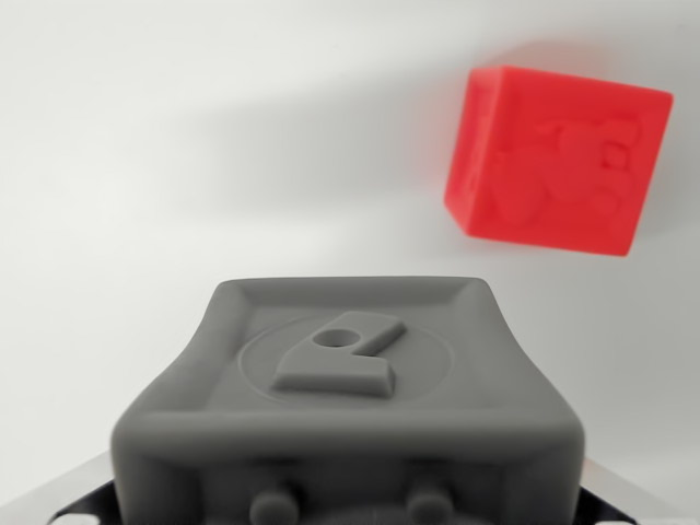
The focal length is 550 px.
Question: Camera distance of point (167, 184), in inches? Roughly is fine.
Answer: 9in

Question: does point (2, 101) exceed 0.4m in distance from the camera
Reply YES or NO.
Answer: NO

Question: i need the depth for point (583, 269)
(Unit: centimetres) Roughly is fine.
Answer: 24cm

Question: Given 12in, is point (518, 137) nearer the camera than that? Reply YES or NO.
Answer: YES

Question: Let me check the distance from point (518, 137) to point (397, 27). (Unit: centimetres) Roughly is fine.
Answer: 7cm

